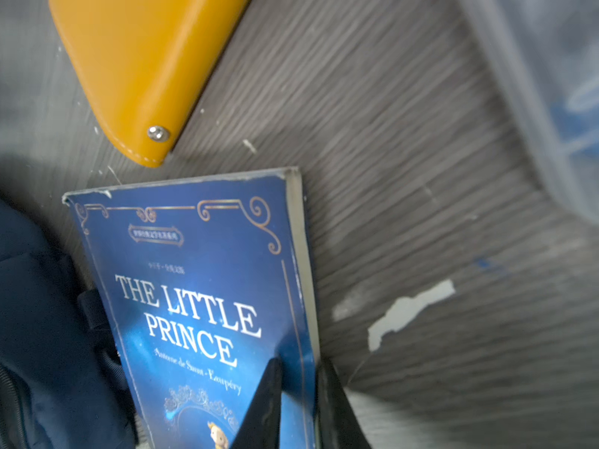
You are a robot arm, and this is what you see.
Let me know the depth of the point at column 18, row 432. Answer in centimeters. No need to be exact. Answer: About 16 cm.
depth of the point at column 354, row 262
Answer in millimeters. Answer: About 75 mm.
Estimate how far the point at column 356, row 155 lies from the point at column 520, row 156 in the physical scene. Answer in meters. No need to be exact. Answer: About 0.03 m.
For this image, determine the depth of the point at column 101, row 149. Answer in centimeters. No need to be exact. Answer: About 13 cm.
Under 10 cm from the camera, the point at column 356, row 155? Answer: Yep.
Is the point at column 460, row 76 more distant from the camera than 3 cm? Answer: Yep.
